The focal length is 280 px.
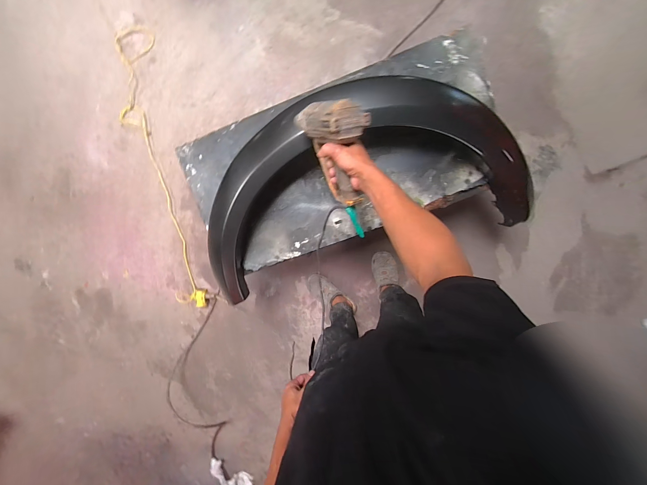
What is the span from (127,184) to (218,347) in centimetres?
92.6

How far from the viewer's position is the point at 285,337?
1375 mm

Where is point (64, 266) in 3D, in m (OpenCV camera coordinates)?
(-1.333, 0.121, 1.424)

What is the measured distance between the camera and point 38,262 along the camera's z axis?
142.6 cm

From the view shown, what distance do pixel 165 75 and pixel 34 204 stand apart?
0.929m

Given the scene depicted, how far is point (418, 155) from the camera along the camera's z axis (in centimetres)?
87.7

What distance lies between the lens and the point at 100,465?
4.776 ft

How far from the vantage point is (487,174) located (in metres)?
0.850

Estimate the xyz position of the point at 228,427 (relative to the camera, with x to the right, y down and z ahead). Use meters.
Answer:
(-0.487, 0.948, 1.417)

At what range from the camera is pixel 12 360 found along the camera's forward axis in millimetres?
1481

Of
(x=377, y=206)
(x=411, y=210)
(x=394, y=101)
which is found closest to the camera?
(x=411, y=210)

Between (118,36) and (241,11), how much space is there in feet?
1.934

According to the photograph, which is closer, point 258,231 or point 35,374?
point 258,231

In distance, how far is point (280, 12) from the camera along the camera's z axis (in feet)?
3.959

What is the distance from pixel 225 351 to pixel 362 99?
4.256 ft

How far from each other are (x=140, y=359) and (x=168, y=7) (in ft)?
5.531

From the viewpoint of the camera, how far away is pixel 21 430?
4.880ft

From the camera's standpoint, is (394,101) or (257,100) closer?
(394,101)

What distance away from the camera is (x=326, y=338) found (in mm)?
898

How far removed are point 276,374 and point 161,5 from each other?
180.0cm

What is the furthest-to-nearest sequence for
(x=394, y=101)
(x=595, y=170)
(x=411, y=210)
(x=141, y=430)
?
(x=141, y=430) → (x=595, y=170) → (x=394, y=101) → (x=411, y=210)

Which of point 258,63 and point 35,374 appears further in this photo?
point 35,374

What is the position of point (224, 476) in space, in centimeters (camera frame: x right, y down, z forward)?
(-49.4, 117.4, 139.0)
